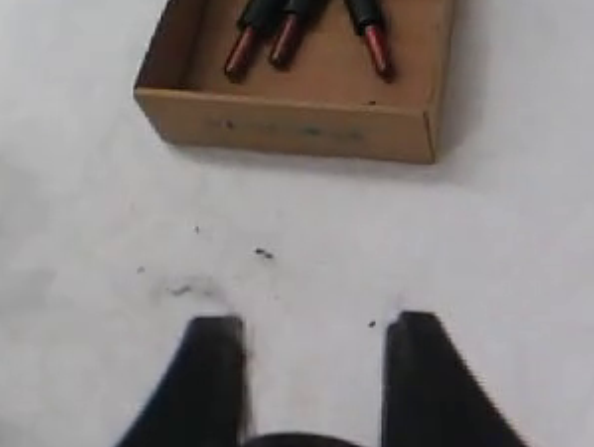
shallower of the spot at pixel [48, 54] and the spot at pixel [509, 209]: The spot at pixel [509, 209]
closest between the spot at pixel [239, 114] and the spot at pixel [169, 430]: The spot at pixel [169, 430]
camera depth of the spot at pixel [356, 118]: 0.461 m
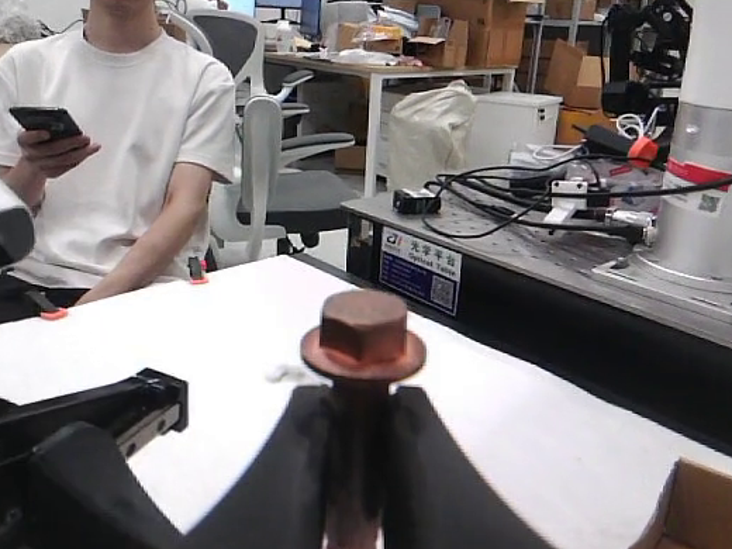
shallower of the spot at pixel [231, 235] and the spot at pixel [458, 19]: The spot at pixel [231, 235]
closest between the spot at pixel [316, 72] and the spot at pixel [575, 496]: The spot at pixel [575, 496]
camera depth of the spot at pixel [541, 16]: 4.409 m
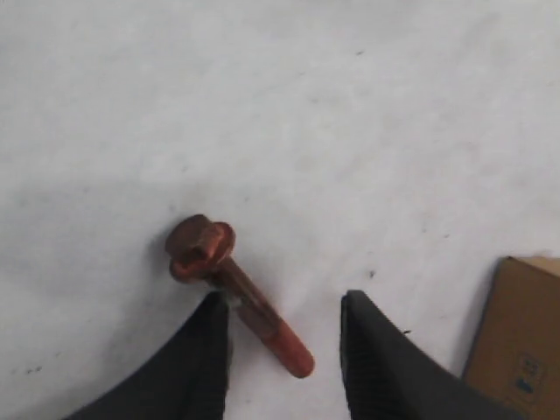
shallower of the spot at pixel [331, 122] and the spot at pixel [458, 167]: The spot at pixel [331, 122]
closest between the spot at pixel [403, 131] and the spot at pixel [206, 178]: The spot at pixel [206, 178]
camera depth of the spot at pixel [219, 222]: 0.112 m
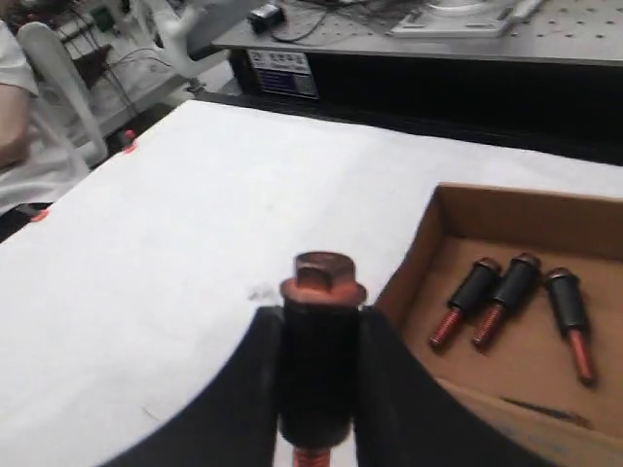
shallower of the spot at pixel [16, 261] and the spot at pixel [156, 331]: The spot at pixel [156, 331]
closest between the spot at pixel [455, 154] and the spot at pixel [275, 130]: The spot at pixel [455, 154]
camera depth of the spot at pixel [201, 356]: 0.362 m
